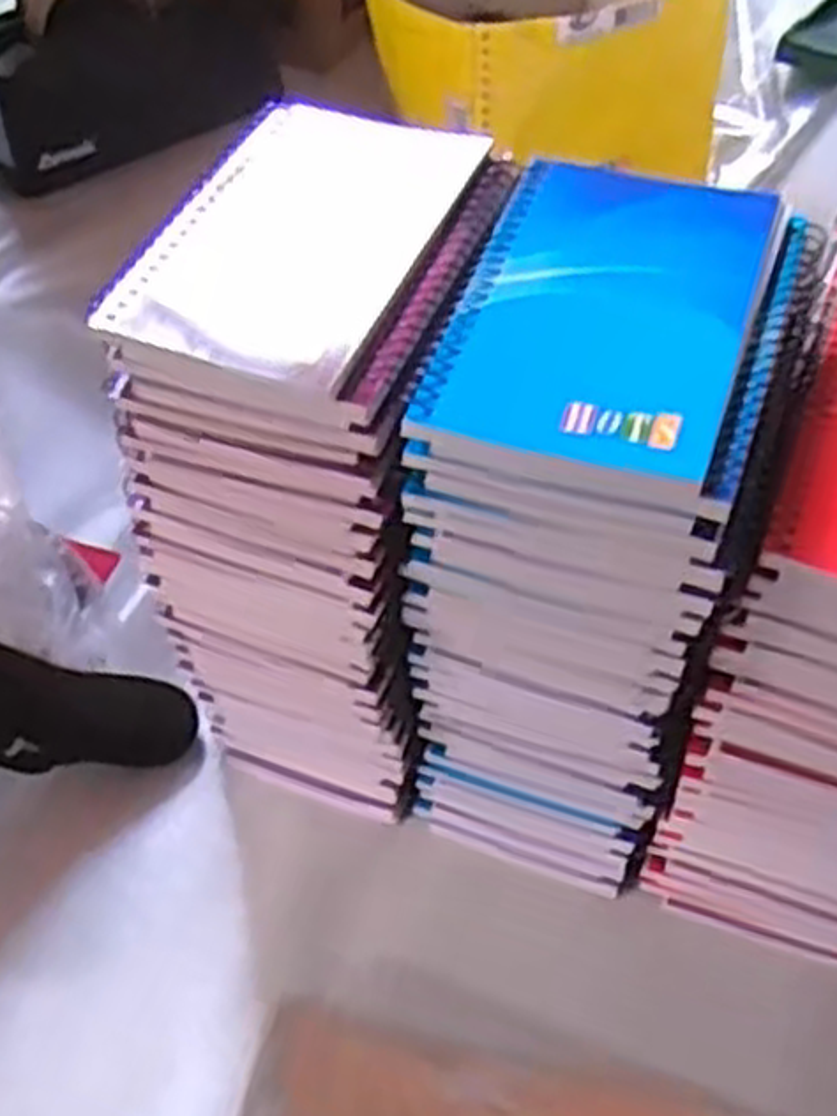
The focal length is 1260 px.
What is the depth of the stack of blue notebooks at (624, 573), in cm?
46.0
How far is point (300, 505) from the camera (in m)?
0.440
